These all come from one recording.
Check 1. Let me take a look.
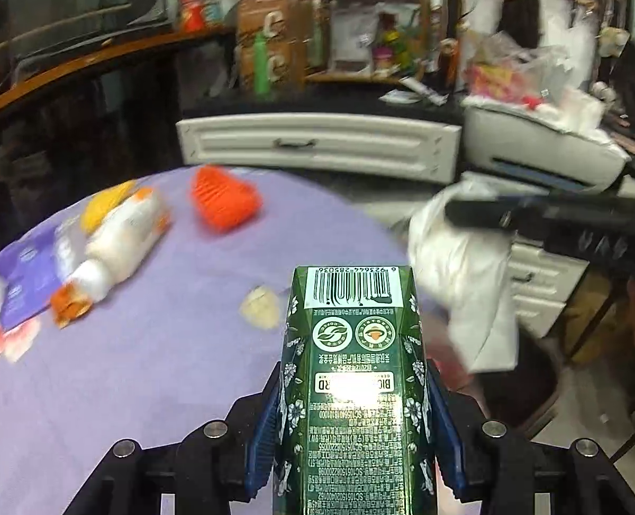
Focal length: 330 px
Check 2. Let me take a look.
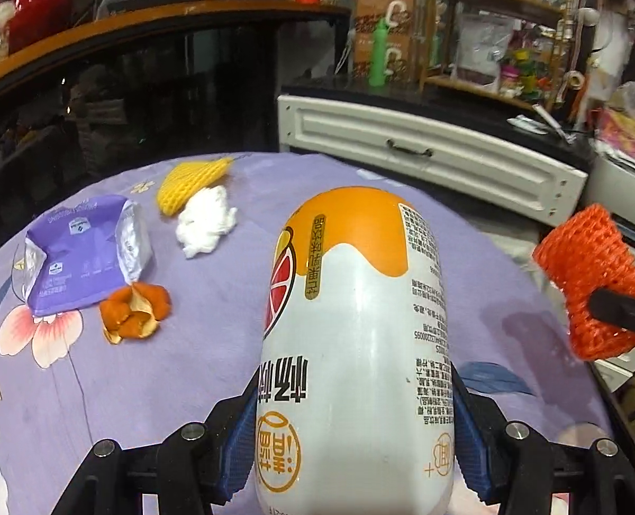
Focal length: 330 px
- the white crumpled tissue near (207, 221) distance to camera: 28.7 cm.
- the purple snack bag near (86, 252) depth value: 25.4 cm.
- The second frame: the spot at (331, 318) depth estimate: 7.8 cm.
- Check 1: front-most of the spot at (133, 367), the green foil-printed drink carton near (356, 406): The green foil-printed drink carton near (356, 406).
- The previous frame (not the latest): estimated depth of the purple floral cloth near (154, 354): 22.3 cm.
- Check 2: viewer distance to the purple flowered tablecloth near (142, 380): 18.3 cm.
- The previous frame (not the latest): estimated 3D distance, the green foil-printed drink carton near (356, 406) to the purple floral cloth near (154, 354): 20.2 cm.
